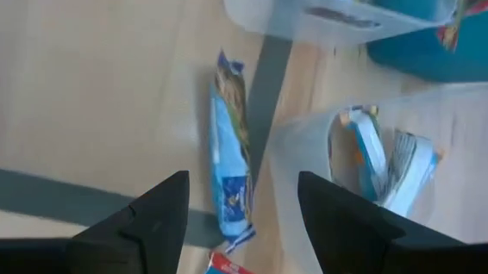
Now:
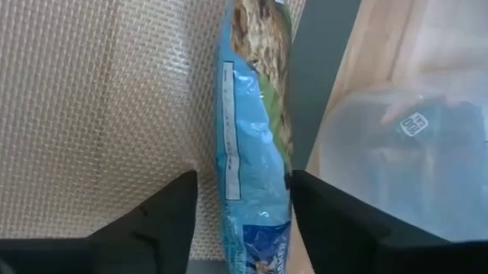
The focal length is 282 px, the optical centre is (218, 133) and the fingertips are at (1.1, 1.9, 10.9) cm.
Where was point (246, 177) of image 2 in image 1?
[222, 151]
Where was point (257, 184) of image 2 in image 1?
[227, 155]
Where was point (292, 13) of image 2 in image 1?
[246, 80]
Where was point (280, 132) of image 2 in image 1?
[238, 129]
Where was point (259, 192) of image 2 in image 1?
[228, 158]
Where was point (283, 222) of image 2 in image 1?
[242, 175]
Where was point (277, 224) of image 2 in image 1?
[239, 175]
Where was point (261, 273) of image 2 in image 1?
[232, 203]
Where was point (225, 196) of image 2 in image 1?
[213, 161]
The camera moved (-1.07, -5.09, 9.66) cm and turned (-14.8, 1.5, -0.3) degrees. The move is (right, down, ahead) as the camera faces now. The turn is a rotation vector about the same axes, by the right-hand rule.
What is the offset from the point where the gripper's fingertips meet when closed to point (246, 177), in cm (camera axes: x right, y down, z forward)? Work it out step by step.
Same point in image 1: (222, 151)
Lens distortion: small
Without the rotation = (222, 151) rotated by (14.8, -1.5, 0.3) degrees = (215, 77)
Disparity in y = 77 − 177 = -100 px
Pixels from centre = 77 − 133 = -56 px
Depth = (focal length × move down − pixels from centre × move ahead) / disparity = (282 × (-5.09) − (-56) × 9.66) / (-100) = (-1435.38 − (-540.96)) / (-100) = -894.42 / (-100) = 8.9 cm
Right of the camera = (x − centre x) × depth / focal length = (246 − 218) × 8.9 / 282 = 0.9 cm
Down from the camera = (y − centre y) × depth / focal length = (177 − 133) × 8.9 / 282 = 1.4 cm
Offset = (right, down, depth) − fingertips = (0.9, 1.4, 8.9) − (1.1, 1.9, 10.9) = (-0.2, -0.5, -2.0) cm
Would the fingertips close on that exact spot? maybe
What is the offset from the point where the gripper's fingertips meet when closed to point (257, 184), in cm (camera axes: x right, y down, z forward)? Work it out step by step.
Same point in image 1: (227, 155)
Lens distortion: small
Without the rotation = (227, 155) rotated by (14.8, -1.5, 0.3) degrees = (220, 82)
Disparity in y = 82 − 184 = -102 px
Pixels from centre = 82 − 133 = -51 px
Depth = (focal length × move down − pixels from centre × move ahead) / disparity = (282 × (-5.09) − (-51) × 9.66) / (-102) = (-1435.38 − (-492.66)) / (-102) = -942.72 / (-102) = 9.2 cm
Right of the camera = (x − centre x) × depth / focal length = (257 − 218) × 9.2 / 282 = 1.3 cm
Down from the camera = (y − centre y) × depth / focal length = (184 − 133) × 9.2 / 282 = 1.7 cm
Offset = (right, down, depth) − fingertips = (1.3, 1.7, 9.2) − (1.1, 1.9, 10.9) = (0.2, -0.2, -1.7) cm
Would the fingertips close on that exact spot? yes
